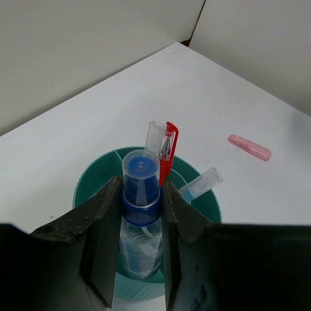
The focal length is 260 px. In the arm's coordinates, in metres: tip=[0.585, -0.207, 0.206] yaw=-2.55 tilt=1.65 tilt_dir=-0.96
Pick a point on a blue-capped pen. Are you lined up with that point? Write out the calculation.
Blue-capped pen: pixel (140, 175)
Spot straight below the gripper: (107, 284)
Error right in the picture ≈ -0.007 m (measured in the arm's xy plane; from this camera angle, the point appears right of the landing spot)
Error up in the picture ≈ -0.017 m (measured in the arm's xy plane; from this camera angle, the point appears above the landing spot)
Picture right, in the arm's axes = (cos(yaw), sin(yaw)) = (cos(-2.55), sin(-2.55)) = (-0.830, -0.558)
Picture up, in the arm's axes = (-sin(yaw), cos(yaw)) = (0.558, -0.830)
Move = error right · picture right + error up · picture up = -0.007 · (-0.830, -0.558) + (-0.017) · (0.558, -0.830) = (-0.004, 0.018) m
Goal = tip + move = (0.585, -0.207) + (-0.004, 0.018) = (0.581, -0.189) m
Length of the move = √((-0.004)² + 0.018²) = 0.018 m
Lined up (within 0.02 m)? 0.018 < 0.02, so yes
